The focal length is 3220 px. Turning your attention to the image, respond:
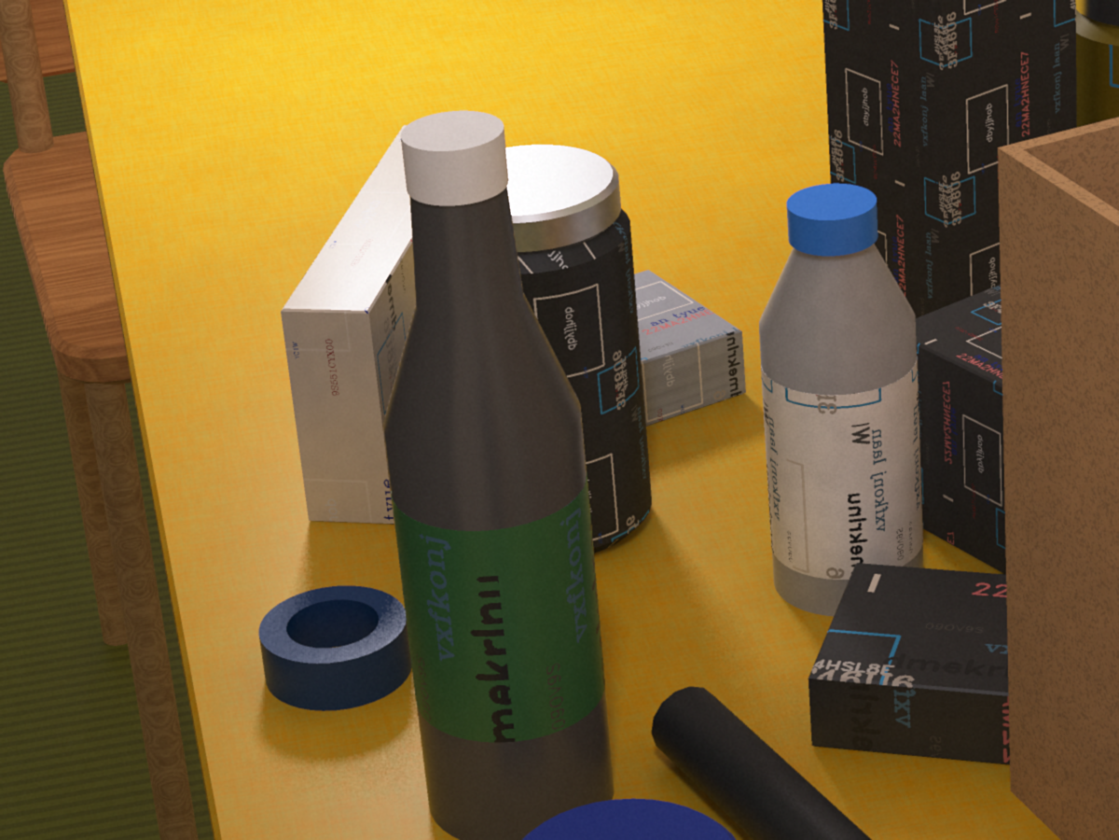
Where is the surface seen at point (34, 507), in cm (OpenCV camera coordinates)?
(-49.1, 8.2, 300.7)

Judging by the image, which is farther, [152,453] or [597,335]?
[152,453]

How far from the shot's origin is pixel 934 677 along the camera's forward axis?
3.369 feet

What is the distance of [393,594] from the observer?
3.791ft

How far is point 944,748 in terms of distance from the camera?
3.384 feet

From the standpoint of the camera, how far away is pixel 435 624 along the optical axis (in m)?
0.98

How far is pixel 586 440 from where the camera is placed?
114.1 cm

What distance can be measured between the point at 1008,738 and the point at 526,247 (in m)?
0.24

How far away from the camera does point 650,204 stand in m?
1.44

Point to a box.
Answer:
(916, 665)

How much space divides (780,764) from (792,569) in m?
0.14

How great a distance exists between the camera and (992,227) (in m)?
1.25

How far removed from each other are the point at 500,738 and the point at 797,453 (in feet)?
0.55

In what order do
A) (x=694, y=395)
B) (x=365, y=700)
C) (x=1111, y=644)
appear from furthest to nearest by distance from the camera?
(x=694, y=395), (x=365, y=700), (x=1111, y=644)

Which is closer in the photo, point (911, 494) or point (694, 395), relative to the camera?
point (911, 494)

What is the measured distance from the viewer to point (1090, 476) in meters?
0.91

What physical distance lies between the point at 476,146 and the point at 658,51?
70.3cm

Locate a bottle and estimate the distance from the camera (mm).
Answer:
(838,403), 1078 mm

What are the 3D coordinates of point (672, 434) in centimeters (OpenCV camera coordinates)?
(4.4, 0.6, 124.6)
